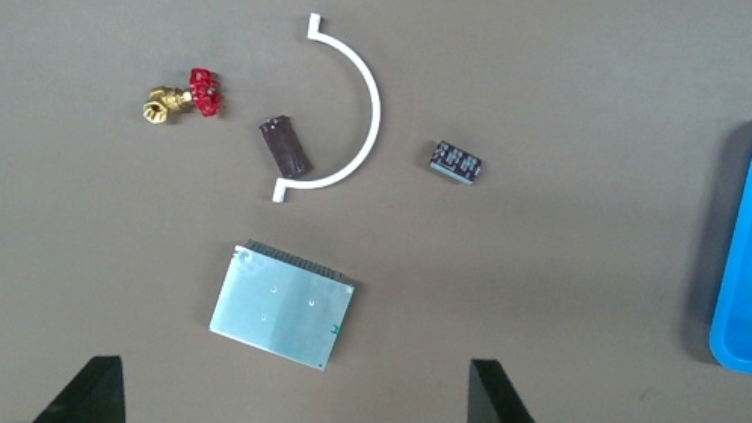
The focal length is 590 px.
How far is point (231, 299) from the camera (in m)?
0.613
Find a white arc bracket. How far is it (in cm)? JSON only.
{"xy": [316, 33], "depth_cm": 59.4}
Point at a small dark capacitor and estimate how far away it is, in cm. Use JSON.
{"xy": [283, 141], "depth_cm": 61.0}
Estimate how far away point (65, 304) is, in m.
0.662
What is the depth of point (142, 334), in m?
0.662
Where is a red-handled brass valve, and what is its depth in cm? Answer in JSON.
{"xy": [201, 95], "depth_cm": 58.5}
